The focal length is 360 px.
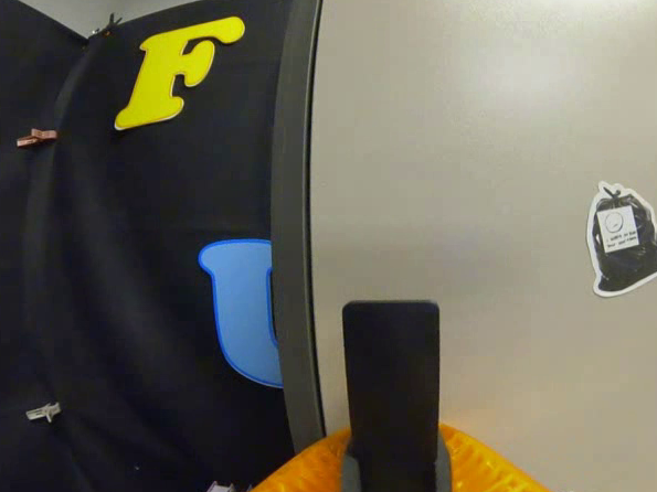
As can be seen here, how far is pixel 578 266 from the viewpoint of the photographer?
14.1 centimetres

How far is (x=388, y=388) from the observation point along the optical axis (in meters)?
0.11

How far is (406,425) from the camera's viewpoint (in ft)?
0.34

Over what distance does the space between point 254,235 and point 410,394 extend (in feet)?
1.98

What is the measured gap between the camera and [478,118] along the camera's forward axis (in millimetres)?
148

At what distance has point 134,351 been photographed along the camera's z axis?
65.4 cm

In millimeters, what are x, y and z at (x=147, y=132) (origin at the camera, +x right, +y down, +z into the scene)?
(-411, -288, 698)

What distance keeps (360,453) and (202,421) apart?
2.242 feet

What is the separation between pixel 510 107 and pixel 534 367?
0.478 ft

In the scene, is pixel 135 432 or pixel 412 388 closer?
pixel 412 388

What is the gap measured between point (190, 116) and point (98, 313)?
0.51 meters

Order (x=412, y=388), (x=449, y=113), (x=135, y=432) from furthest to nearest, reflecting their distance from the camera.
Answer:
(x=135, y=432) > (x=449, y=113) > (x=412, y=388)

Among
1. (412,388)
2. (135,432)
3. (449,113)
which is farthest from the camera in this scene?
(135,432)

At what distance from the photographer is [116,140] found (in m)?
0.70

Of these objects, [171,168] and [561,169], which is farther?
[171,168]

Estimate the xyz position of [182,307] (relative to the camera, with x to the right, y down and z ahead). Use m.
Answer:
(-0.292, 0.130, 0.668)

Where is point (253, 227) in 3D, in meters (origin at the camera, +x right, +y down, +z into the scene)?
(-0.144, -0.041, 0.682)

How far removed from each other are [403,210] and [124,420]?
847 mm

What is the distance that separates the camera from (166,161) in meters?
0.69

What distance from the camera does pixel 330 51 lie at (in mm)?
156

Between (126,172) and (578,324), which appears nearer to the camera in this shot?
(578,324)

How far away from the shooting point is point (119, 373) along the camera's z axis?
65.1 centimetres

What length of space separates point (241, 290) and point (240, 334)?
0.307ft
